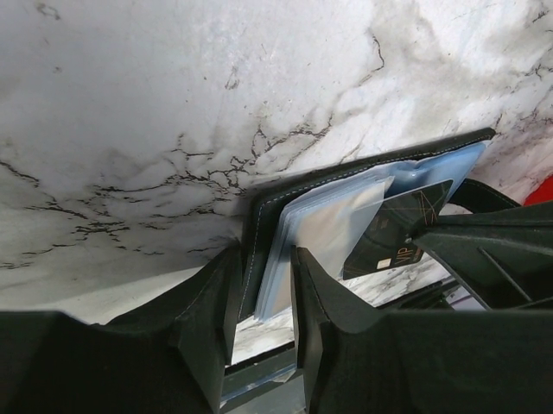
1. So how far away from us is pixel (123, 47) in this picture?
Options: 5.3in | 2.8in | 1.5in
2.8in
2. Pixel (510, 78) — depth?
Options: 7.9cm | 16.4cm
16.4cm
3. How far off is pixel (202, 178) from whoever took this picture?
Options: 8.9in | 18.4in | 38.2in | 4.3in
4.3in
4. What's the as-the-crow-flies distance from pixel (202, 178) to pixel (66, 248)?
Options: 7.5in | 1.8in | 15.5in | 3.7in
1.8in
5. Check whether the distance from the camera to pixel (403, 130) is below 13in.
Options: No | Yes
Yes
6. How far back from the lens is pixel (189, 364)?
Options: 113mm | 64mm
64mm
